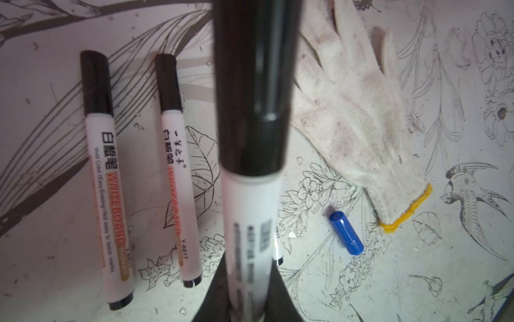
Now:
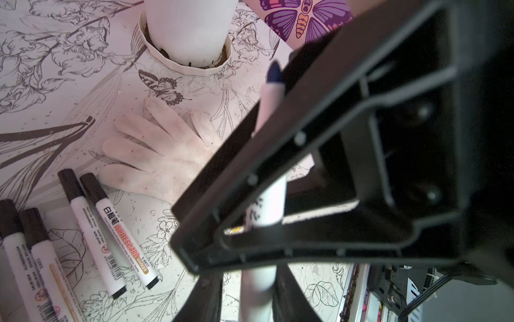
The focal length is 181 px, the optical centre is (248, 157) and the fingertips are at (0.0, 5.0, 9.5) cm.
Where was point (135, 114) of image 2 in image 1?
[312, 2]
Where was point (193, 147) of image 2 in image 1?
[372, 89]
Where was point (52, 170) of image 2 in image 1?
[200, 40]
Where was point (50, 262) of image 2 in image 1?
[187, 169]
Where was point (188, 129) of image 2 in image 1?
[372, 57]
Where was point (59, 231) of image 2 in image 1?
[195, 133]
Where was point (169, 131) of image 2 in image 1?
[347, 48]
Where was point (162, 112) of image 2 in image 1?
[346, 13]
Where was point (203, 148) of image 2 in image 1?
[388, 97]
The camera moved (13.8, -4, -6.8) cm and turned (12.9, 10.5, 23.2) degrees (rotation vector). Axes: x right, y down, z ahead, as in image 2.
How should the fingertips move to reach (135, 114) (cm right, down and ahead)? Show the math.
Same point in image 1: (312, 2)
Lens distortion: small
With the camera's turn undone = (312, 2) rotated by (-12.9, -10.5, -23.2) degrees = (223, 59)
Disparity in x = 223 − 135 = 88 px
Pixels from centre = 223 − 248 = -25 px
Depth = (focal length × move right − pixels from centre × move ahead) ÷ disparity = (181 × 13.8 − (-25) × (-6.8)) ÷ 88 = (2497.8 − 170) ÷ 88 = 2327.8 ÷ 88 = 26.5 cm
Right of the camera ≈ -16.5 cm
Down from the camera ≈ -6.0 cm
From the fingertips = (right, down, depth) − fingertips = (-16.5, -6.0, 26.5) − (0.0, 5.0, 9.5) = (-16.5, -11.0, 17.0) cm
Is that point where the fingertips would close? no
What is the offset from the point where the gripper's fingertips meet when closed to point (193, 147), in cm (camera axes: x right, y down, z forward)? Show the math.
Same point in image 1: (372, 89)
Lens distortion: small
With the camera's turn undone = (372, 89) rotated by (-12.9, -10.5, -23.2) degrees = (299, 105)
Disparity in x = 299 − 193 = 106 px
Pixels from centre = 299 − 248 = 51 px
Depth = (focal length × move right − pixels from centre × move ahead) ÷ disparity = (181 × 13.8 − 51 × (-6.8)) ÷ 106 = (2497.8 − (-346.8)) ÷ 106 = 2844.6 ÷ 106 = 26.8 cm
Right of the camera = (x − centre x) × depth ÷ focal length = (193 − 248) × 26.8 ÷ 181 = -8.1 cm
Down from the camera = (y − centre y) × depth ÷ focal length = (147 − 157) × 26.8 ÷ 181 = -1.5 cm
From the fingertips = (right, down, depth) − fingertips = (-8.1, -1.5, 26.8) − (0.0, 5.0, 9.5) = (-8.1, -6.5, 17.3) cm
Is that point where the fingertips would close? no
